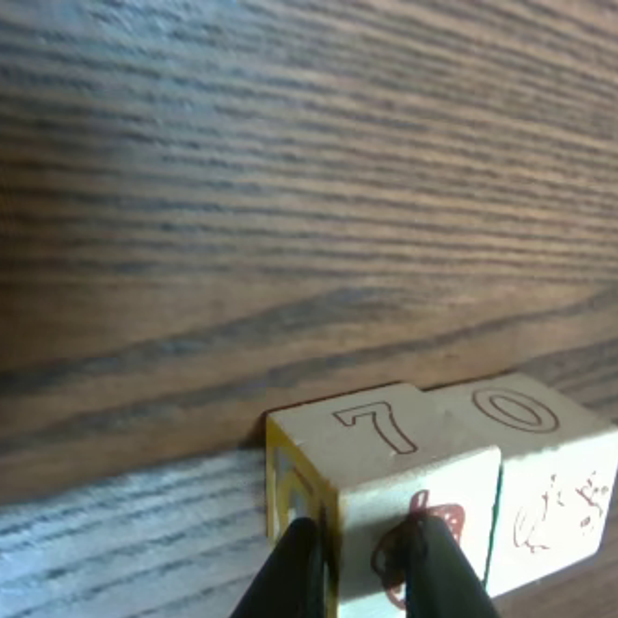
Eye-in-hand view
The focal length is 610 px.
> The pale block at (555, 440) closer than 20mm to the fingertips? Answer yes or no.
no
